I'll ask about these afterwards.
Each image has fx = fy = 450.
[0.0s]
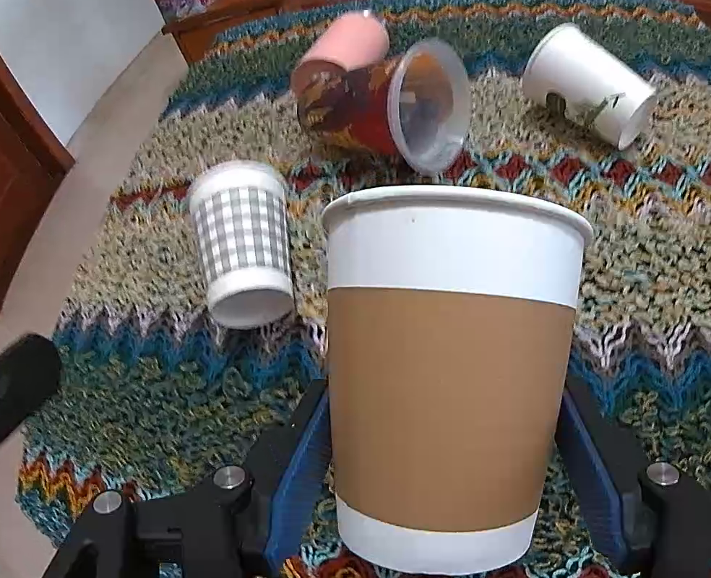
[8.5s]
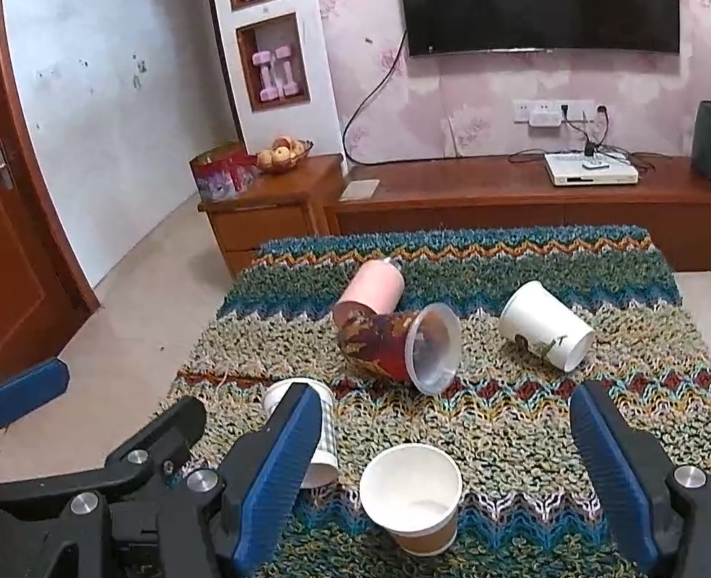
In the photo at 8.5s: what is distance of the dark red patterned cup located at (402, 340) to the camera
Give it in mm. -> 411 mm
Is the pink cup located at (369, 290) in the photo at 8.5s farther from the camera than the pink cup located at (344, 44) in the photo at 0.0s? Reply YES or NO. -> YES
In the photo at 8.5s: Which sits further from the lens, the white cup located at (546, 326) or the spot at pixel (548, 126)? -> The spot at pixel (548, 126)
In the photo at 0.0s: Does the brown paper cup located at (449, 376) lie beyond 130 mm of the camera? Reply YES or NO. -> NO
